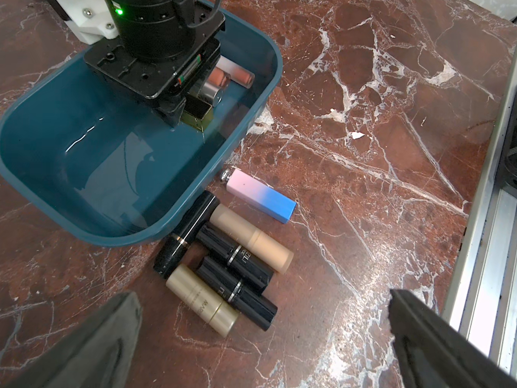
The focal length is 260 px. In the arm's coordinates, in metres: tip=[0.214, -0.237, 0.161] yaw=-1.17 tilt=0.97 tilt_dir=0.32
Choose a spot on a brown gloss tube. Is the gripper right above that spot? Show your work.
Brown gloss tube: pixel (252, 238)
Going straight down, the gripper lands at: (242, 306)
Gap right in the picture ≈ 0.008 m
Gap up in the picture ≈ 0.051 m
Picture right, in the arm's axes = (cos(yaw), sin(yaw)) = (cos(-1.17), sin(-1.17)) = (0.390, -0.921)
Picture up, in the arm's axes = (-sin(yaw), cos(yaw)) = (0.921, 0.390)
Move = gap right × picture right + gap up × picture up = 0.008 × (0.390, -0.921) + 0.051 × (0.921, 0.390) = (0.050, 0.013) m
Target = tip + move = (0.214, -0.237) + (0.050, 0.013) = (0.264, -0.224) m
Length of the move = √(0.050² + 0.013²) = 0.052 m
Lined up (within 0.02 m)? 0.052 ≥ 0.02, so no
